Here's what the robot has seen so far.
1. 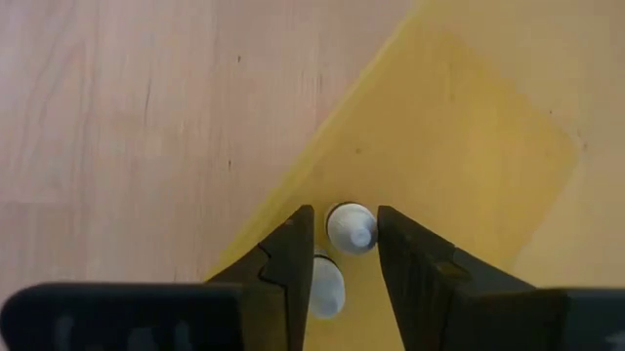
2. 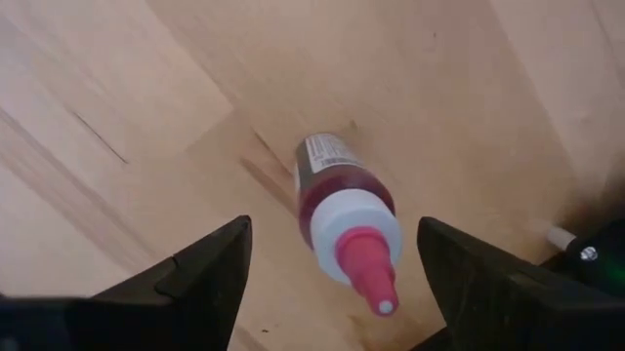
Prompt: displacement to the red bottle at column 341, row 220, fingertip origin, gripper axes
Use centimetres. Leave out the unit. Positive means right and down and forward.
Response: (-0.3, -1.6, -2.2)

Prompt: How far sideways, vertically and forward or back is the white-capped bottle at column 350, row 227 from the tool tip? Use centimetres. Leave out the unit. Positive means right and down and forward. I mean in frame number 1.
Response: (0.2, -0.3, -0.5)

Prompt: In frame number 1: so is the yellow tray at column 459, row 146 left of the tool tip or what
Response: No.

